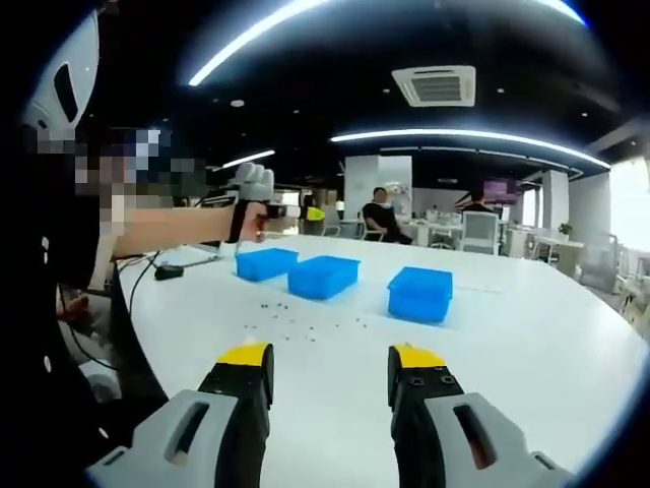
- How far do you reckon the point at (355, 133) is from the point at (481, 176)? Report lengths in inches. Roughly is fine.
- Around 125 in.
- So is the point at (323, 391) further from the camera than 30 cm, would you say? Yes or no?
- No.
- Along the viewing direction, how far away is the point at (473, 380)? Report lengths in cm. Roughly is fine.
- Estimated at 18 cm.
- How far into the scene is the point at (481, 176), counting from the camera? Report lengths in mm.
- The point at (481, 176) sits about 3955 mm away.
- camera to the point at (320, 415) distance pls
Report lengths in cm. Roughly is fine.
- It's roughly 16 cm from the lens.
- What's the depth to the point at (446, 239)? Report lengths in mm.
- 4276 mm, roughly.
